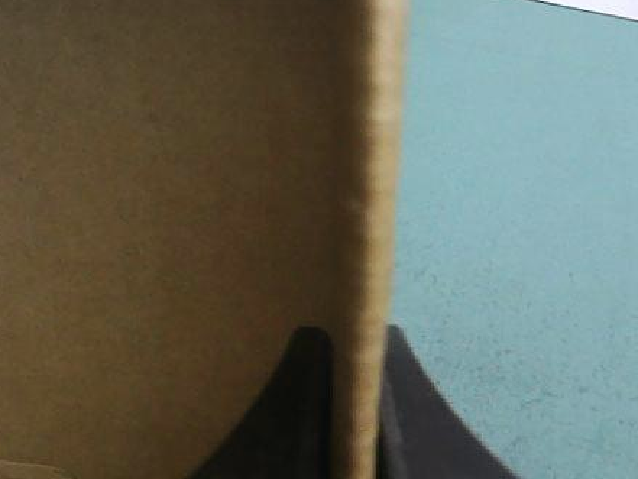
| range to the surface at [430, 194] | 46.4 centimetres |
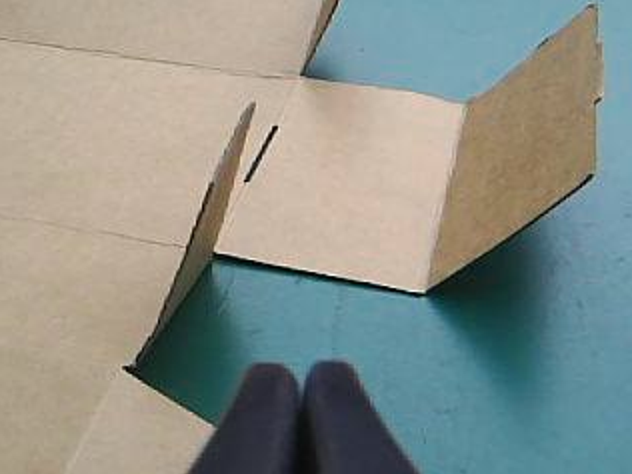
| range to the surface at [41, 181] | 50.9 centimetres |
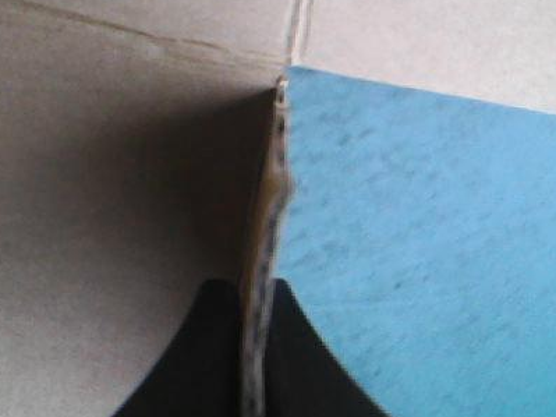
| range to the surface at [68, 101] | 16.1 centimetres |
